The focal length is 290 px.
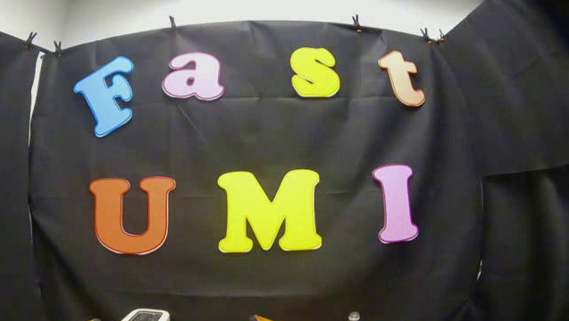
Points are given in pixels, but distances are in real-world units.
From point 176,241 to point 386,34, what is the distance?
130.7 cm

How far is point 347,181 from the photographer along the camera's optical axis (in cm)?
95.0

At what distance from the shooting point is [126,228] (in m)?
0.800

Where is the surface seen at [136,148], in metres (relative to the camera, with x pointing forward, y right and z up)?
(0.879, -0.498, 0.056)

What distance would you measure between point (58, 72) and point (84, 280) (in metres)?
0.997

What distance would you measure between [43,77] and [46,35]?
1.621 ft

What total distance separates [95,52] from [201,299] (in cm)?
118.2

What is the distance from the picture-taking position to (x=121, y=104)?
0.911 m

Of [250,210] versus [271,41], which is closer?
[250,210]

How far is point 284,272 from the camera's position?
850mm

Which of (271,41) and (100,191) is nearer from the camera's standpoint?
(100,191)

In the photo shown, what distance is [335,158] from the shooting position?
97.1 cm

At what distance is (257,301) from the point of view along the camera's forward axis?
0.814m

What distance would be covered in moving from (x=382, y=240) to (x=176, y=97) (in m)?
0.902

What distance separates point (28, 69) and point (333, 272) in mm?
1497

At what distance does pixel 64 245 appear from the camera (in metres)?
0.722

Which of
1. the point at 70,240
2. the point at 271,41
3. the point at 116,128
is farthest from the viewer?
the point at 271,41

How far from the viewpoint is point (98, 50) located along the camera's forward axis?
94.3 centimetres

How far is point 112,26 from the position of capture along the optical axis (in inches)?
46.74

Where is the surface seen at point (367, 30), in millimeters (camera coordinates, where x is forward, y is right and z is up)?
(1138, 426, 651)

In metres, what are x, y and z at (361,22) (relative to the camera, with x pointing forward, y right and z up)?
(1.199, 0.429, 0.735)

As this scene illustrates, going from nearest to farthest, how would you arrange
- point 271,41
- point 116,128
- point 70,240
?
1. point 70,240
2. point 116,128
3. point 271,41

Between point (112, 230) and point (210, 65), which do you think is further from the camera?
point (210, 65)
